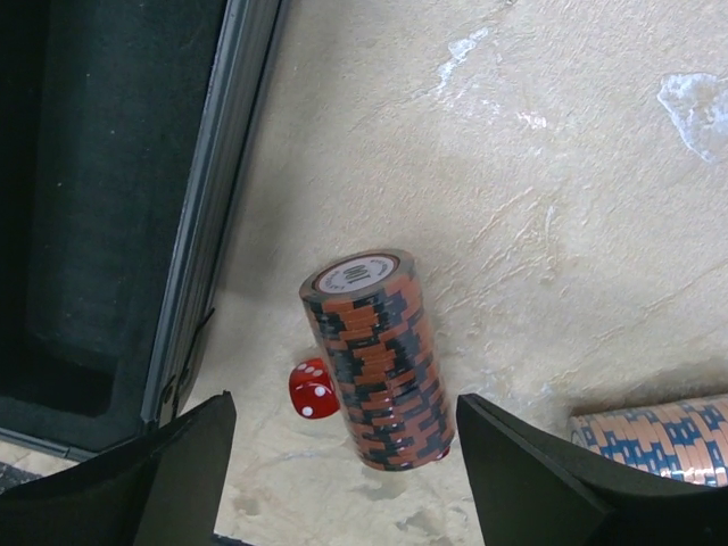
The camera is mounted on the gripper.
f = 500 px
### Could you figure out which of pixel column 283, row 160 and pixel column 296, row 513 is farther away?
pixel column 296, row 513

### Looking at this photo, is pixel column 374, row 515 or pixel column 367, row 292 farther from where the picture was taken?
pixel column 374, row 515

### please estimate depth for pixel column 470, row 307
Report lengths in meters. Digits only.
0.190

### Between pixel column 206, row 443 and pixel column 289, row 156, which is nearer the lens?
pixel column 206, row 443

